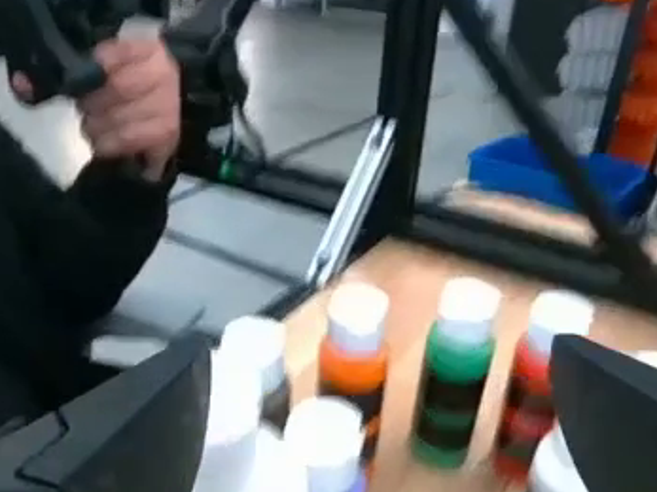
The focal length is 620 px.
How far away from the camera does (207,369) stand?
103 millimetres

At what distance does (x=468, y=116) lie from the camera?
3.85 meters

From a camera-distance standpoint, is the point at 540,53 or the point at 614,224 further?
the point at 540,53

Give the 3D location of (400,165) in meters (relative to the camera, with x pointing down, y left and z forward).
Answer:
(-0.070, -0.062, 0.535)

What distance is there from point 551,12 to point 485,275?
3.57 m

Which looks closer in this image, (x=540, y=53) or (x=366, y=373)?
(x=366, y=373)

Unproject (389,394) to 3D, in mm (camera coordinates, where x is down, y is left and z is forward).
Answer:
(91, -37, 373)

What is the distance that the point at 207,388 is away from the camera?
10.3cm

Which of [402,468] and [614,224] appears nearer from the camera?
[402,468]

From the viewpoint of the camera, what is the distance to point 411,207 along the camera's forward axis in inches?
21.95

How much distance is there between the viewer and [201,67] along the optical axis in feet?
2.02

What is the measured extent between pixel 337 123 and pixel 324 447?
3.60 meters

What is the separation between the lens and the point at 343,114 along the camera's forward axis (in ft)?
12.69

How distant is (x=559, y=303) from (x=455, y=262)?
24.5 centimetres

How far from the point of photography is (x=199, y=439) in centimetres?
9.8

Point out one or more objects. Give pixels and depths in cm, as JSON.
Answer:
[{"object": "white bottle", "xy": [226, 479], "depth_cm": 11.6}]

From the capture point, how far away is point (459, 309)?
0.29 m

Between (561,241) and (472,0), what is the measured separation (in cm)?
21.2
